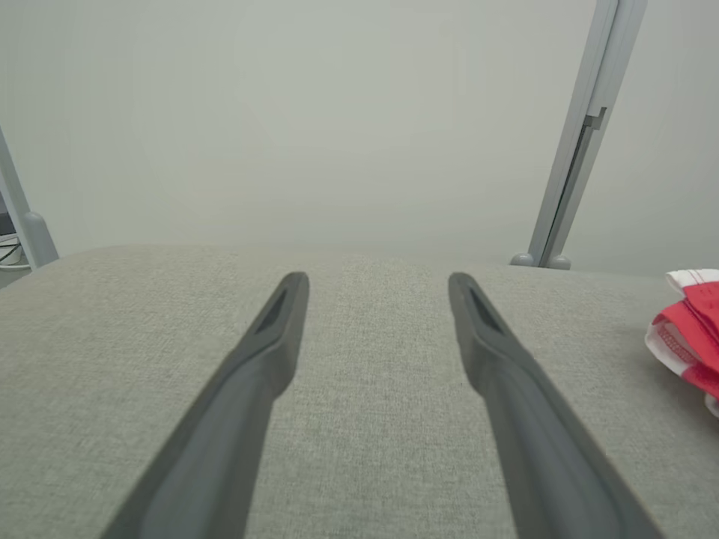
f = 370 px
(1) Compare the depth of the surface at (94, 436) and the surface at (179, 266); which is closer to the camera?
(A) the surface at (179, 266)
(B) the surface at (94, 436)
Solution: (B)
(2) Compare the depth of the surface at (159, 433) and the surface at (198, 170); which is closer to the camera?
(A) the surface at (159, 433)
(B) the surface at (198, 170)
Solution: (A)
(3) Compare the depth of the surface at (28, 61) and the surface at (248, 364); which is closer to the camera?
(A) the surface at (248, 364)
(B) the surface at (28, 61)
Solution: (A)
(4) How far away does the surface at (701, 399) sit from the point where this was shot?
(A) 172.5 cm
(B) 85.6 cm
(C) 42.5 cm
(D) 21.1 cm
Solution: (D)
